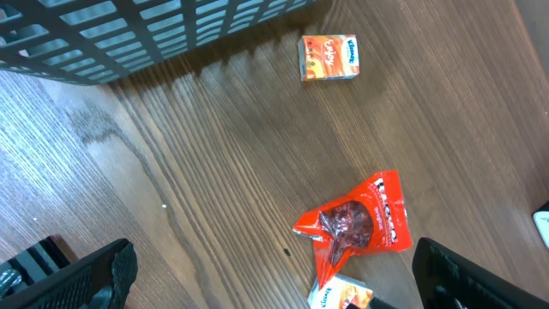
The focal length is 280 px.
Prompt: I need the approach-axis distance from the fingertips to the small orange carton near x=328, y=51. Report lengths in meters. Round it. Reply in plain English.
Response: In the gripper's forward direction, the gap from the tips to the small orange carton near x=328, y=51 measures 0.30 meters.

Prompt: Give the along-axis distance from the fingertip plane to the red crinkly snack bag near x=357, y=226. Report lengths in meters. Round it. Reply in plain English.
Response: Measured along the approach axis, the fingertips are short of the red crinkly snack bag near x=357, y=226 by 0.20 meters.

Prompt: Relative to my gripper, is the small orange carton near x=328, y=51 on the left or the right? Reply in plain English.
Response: Relative to my fingers, the small orange carton near x=328, y=51 is on my right.

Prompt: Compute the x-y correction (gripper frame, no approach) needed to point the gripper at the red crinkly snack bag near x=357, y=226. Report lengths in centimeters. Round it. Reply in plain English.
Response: The in-plane displacement from the gripper axis to the red crinkly snack bag near x=357, y=226 amounts to 10 centimeters right and 16 centimeters down.

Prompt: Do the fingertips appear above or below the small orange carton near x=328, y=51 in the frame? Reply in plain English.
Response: The fingertips appear below the small orange carton near x=328, y=51 in the frame.

